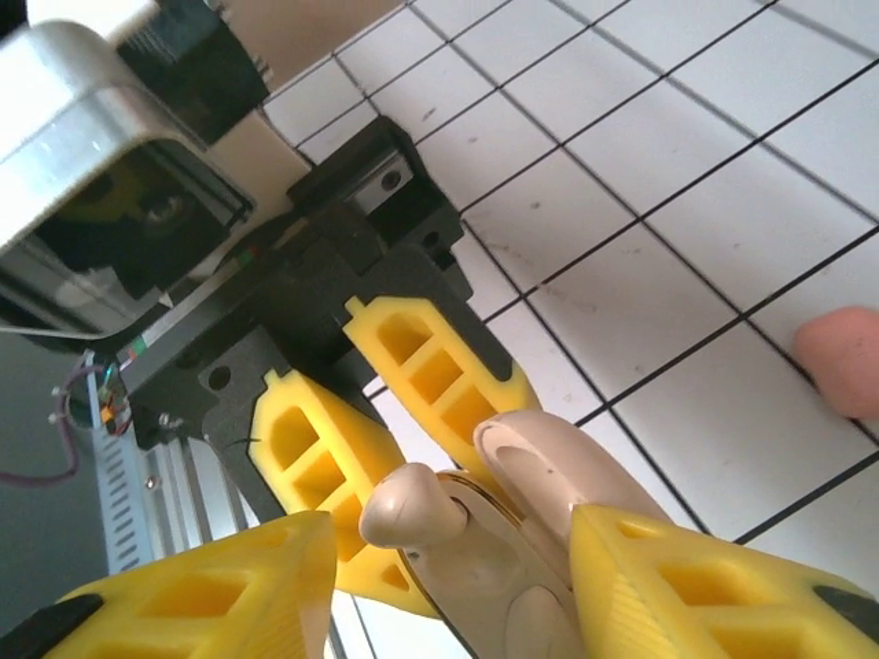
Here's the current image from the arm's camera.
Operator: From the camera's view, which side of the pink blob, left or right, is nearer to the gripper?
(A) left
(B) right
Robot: A
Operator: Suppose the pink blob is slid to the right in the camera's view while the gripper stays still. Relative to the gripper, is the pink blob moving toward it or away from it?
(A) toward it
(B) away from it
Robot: B
